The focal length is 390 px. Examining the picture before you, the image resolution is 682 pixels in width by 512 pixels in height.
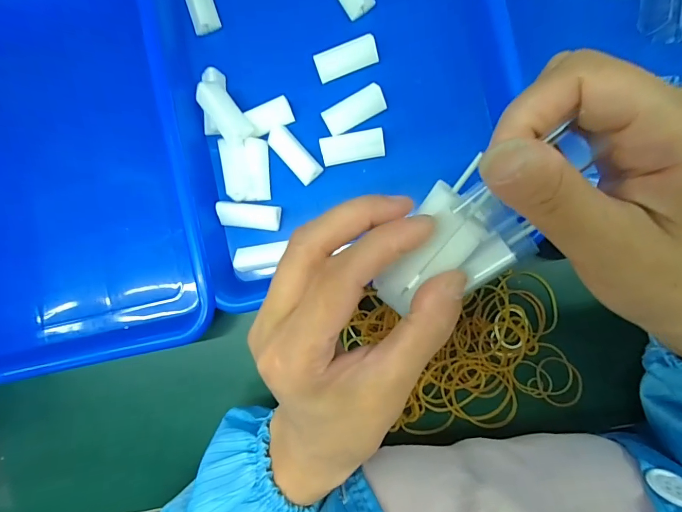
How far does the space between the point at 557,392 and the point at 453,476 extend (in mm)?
119

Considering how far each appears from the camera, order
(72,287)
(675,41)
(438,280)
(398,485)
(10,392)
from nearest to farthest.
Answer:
(438,280) → (398,485) → (675,41) → (10,392) → (72,287)

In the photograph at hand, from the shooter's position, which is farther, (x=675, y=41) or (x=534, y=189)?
(x=675, y=41)

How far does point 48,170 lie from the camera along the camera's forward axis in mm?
395

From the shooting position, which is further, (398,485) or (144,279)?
(144,279)

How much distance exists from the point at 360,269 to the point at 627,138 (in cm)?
9.5

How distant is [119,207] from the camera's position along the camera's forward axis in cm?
45.6

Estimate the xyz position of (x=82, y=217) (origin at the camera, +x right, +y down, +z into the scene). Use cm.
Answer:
(-28.4, -4.2, 42.8)

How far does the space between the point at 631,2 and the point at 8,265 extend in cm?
55.8

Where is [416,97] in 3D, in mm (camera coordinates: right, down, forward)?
(55, -115, 283)

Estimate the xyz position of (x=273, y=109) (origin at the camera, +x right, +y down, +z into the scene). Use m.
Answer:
(-0.050, -0.108, 0.286)

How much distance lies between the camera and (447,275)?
156mm

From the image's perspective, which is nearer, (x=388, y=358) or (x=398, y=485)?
(x=388, y=358)

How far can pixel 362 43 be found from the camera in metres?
0.28

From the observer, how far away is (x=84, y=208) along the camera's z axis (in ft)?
1.41

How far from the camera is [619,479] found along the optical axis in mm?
191

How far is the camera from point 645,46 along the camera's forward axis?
0.28 meters

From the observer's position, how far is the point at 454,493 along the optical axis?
19.8 centimetres

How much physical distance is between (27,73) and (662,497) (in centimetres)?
56.2

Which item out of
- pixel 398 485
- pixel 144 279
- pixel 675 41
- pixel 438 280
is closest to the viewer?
pixel 438 280

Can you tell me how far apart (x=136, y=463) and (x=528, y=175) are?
1.440ft

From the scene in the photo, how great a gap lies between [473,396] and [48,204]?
0.44 meters

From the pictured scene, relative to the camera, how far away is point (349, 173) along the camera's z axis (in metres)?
0.29
